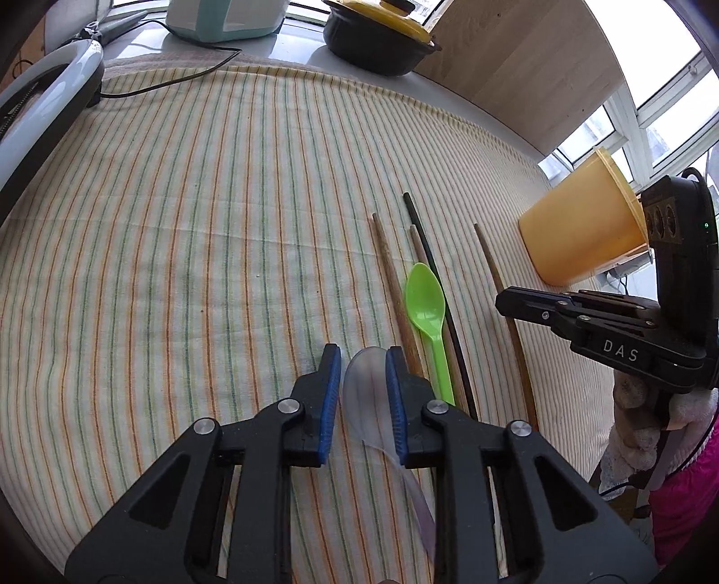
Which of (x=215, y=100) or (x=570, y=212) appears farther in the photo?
(x=570, y=212)

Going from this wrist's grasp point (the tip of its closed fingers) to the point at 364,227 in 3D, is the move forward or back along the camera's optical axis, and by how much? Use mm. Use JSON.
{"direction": "forward", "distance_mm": 36}

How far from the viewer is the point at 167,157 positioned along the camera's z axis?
0.398 feet

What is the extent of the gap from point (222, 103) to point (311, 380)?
0.653 feet

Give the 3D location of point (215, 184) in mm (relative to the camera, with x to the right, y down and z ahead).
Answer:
(-80, -55, 131)

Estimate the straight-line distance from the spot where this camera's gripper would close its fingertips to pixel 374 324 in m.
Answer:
0.020

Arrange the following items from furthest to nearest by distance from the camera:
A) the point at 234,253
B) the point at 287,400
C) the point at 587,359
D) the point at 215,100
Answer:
1. the point at 587,359
2. the point at 215,100
3. the point at 234,253
4. the point at 287,400

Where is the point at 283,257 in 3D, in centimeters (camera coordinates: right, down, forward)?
(-3.8, -1.4, 13.5)

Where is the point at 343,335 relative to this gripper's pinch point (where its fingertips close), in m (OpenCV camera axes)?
(-0.008, -0.010, 0.002)

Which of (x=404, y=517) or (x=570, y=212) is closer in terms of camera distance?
(x=404, y=517)

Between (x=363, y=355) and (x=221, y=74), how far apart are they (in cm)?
24.5

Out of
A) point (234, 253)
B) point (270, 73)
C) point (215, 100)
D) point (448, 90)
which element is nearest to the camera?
point (234, 253)

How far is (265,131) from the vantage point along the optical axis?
162 millimetres

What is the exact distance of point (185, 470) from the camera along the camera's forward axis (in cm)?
4.7

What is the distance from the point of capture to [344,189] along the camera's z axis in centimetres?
17.2

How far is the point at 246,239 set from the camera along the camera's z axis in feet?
0.422

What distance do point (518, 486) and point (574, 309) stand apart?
0.134m

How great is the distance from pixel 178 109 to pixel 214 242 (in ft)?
0.396

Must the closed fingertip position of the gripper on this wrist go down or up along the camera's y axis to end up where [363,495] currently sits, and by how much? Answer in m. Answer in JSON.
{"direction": "down", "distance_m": 0.064}

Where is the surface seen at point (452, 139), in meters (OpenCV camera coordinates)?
(0.110, -0.175, 0.287)

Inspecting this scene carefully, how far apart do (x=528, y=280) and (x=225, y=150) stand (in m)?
0.280

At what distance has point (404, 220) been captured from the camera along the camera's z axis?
0.186 m

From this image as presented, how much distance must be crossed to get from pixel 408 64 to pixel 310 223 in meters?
0.322

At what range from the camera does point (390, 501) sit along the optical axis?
0.106 meters

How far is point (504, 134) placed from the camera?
471 mm

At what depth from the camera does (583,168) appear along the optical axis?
0.190 metres

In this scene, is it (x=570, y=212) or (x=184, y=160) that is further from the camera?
(x=570, y=212)
